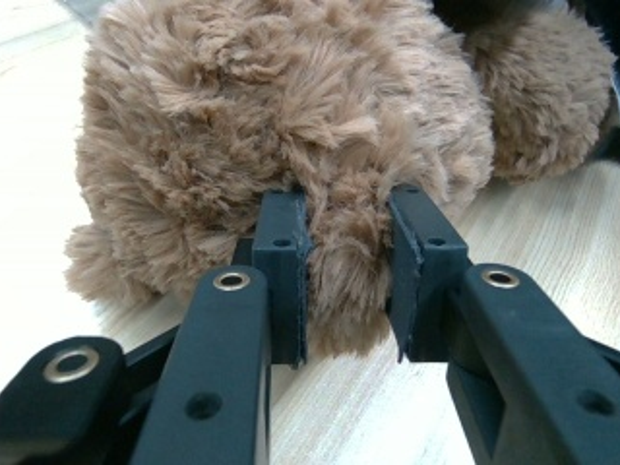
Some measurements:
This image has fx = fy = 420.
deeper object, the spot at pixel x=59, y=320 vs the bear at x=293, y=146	the spot at pixel x=59, y=320
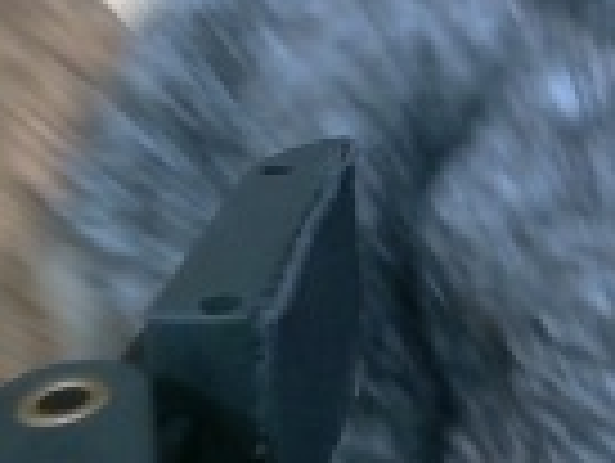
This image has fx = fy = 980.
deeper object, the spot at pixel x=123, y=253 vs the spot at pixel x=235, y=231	the spot at pixel x=123, y=253
